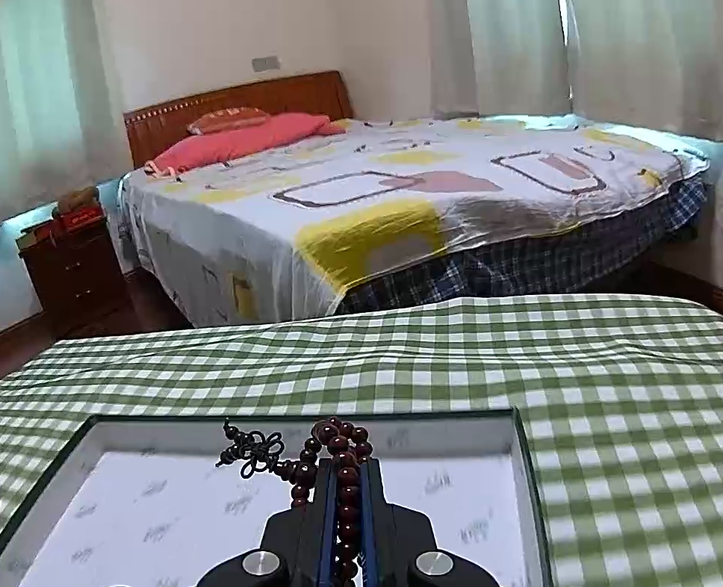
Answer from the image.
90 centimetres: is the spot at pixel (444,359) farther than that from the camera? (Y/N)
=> N
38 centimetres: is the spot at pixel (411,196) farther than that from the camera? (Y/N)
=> Y
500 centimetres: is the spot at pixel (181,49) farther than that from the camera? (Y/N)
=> N
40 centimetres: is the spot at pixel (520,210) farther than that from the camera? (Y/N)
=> Y
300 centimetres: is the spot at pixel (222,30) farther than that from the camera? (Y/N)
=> N
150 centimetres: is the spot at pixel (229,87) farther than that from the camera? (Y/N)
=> Y
